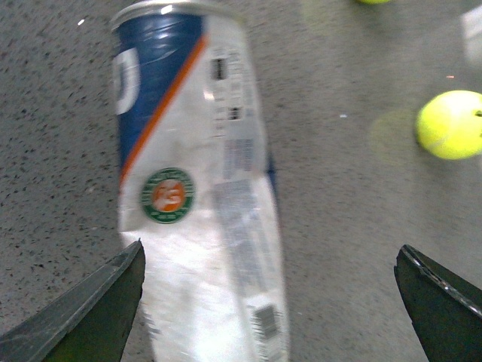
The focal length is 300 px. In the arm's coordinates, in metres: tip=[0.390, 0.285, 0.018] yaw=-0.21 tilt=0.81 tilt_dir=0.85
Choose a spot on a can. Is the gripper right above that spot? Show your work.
Can: at (196, 189)
Where the gripper would land: (204, 244)
Gap right in the image ≈ -0.007 m
Gap up in the image ≈ 0.027 m
Image right, in the arm's axes = (cos(yaw), sin(yaw)) = (cos(-0.21), sin(-0.21)) = (0.978, -0.208)
Image up, in the arm's axes = (-sin(yaw), cos(yaw)) = (0.208, 0.978)
Move = gap right * image right + gap up * image up = -0.007 * (0.978, -0.208) + 0.027 * (0.208, 0.978) = (-0.001, 0.028) m
Goal = tip + move = (0.390, 0.285) + (-0.001, 0.028) = (0.389, 0.313) m
Length of the move = sqrt((-0.001)^2 + 0.028^2) = 0.028 m
Lined up (within 0.02 m)? 0.028 >= 0.02, so no
